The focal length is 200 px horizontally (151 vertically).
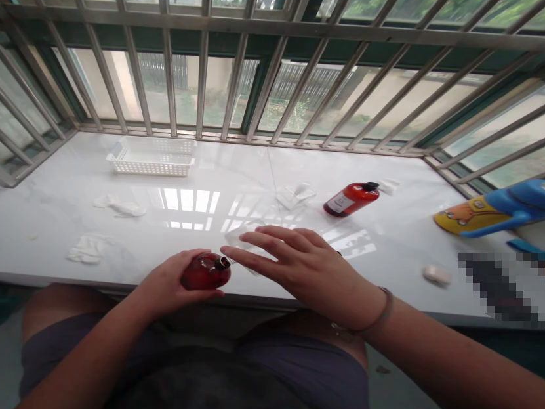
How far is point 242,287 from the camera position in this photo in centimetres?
48.4

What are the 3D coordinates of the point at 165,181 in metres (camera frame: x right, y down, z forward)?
(-0.352, -0.101, 0.611)

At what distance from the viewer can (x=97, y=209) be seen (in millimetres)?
426

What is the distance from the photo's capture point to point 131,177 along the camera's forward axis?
549 millimetres

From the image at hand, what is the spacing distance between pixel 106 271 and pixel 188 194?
0.84m

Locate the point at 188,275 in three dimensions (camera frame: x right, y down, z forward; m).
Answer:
(-0.137, 0.156, 0.322)

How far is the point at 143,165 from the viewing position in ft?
1.70

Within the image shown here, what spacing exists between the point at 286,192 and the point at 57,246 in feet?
2.11

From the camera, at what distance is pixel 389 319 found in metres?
0.26

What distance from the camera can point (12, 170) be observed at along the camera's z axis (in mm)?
387

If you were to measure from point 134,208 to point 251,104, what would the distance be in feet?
2.06

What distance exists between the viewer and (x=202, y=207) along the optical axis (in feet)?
4.25

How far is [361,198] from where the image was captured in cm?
58.9

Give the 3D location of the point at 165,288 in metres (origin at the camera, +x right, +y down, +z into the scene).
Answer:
(-0.162, 0.174, 0.291)

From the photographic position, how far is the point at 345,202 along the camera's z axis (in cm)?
61.0

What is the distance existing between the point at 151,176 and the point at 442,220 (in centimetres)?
85.6
